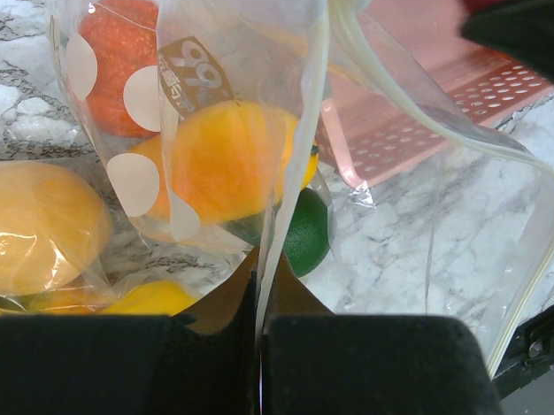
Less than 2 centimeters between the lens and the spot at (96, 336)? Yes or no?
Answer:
No
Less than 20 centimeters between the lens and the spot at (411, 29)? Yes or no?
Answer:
No
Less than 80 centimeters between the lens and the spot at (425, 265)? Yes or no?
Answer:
Yes
